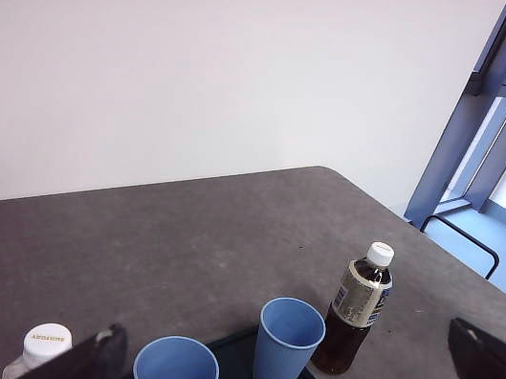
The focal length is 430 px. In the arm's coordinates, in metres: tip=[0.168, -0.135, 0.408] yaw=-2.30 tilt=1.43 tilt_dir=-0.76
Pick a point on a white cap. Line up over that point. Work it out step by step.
White cap: at (48, 342)
Where the gripper would land: below the image
Error right in the image ≈ -0.133 m
Error up in the image ≈ 0.136 m
Image right, in the arm's axes = (cos(yaw), sin(yaw)) = (cos(-2.30), sin(-2.30)) = (-0.666, -0.746)
Image up, in the arm's axes = (-sin(yaw), cos(yaw)) = (0.746, -0.666)
Move = error right × image right + error up × image up = -0.133 × (-0.666, -0.746) + 0.136 × (0.746, -0.666) = (0.190, 0.009) m
New position = tip + move = (0.168, -0.135) + (0.190, 0.009) = (0.358, -0.126) m
Length of the move = √(0.190² + 0.009²) = 0.190 m
Lined up already (within 0.02 m)? 0.190 ≥ 0.02, so no
